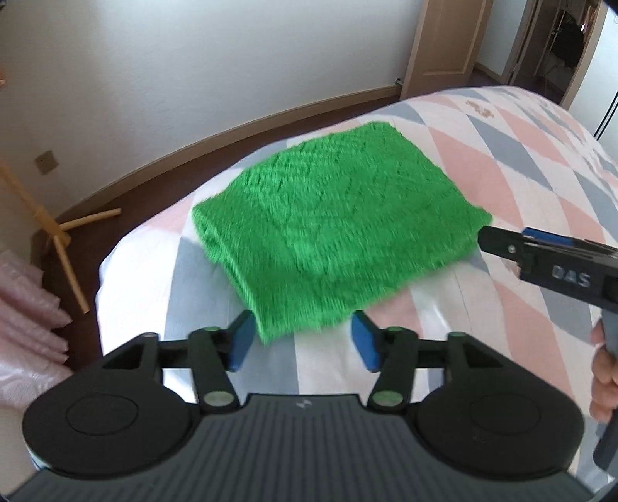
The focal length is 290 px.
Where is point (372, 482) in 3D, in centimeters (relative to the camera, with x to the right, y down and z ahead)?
(1.2, 4.1, 3.6)

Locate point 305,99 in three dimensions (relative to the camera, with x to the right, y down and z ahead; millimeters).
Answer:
(10, -731, 1311)

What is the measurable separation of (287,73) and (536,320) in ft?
4.206

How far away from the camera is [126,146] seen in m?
0.940

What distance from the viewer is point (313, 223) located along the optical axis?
250 mm

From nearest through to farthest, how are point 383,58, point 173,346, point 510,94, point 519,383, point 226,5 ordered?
point 519,383, point 173,346, point 510,94, point 226,5, point 383,58

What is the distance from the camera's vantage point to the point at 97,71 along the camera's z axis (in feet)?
2.125

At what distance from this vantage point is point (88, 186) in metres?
0.934

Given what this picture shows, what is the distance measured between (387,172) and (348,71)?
1.322 meters

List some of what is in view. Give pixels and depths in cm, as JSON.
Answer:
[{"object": "green sweater", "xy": [340, 231], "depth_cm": 24.3}, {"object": "bed", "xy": [541, 162], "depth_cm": 40.0}]

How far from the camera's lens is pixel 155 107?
0.900 metres

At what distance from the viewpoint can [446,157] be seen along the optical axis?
0.391 meters

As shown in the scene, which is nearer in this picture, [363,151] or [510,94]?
[363,151]

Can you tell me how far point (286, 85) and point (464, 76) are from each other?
1.460 m

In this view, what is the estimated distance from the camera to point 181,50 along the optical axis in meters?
0.785

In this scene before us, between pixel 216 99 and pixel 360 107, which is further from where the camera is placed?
pixel 360 107

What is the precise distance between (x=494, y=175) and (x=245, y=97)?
1.069 meters

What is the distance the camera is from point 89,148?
2.731ft
